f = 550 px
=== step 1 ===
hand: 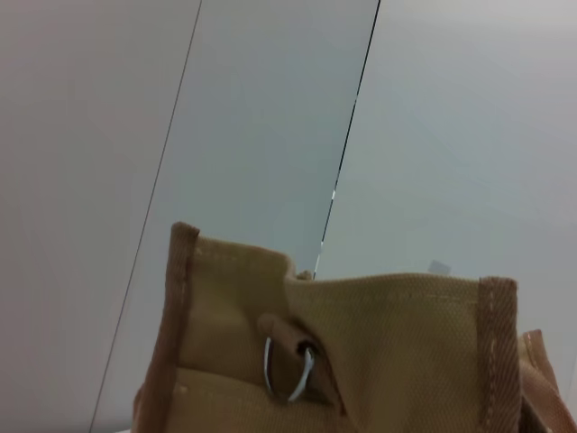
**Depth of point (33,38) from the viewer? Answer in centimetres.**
41.9

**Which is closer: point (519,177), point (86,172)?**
point (86,172)

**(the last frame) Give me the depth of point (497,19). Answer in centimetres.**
84.4

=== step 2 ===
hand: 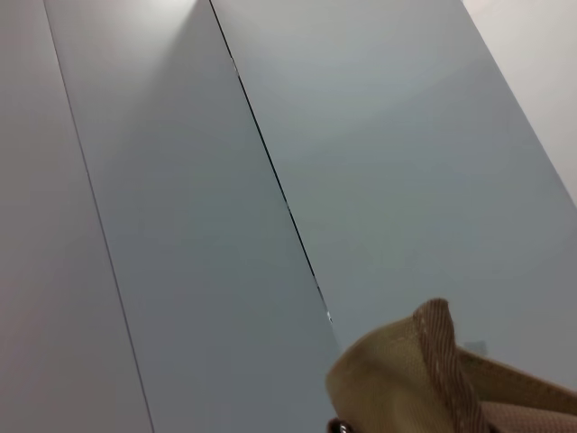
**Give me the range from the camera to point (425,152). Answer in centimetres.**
83.5

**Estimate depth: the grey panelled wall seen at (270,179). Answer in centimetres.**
92.7

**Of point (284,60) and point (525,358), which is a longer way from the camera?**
point (284,60)

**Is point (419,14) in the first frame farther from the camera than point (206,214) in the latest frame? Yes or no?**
yes

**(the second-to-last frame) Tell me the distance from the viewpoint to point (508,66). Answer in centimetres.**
82.7

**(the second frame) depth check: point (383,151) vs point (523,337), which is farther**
point (383,151)

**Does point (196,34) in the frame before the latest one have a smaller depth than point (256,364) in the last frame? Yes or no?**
yes

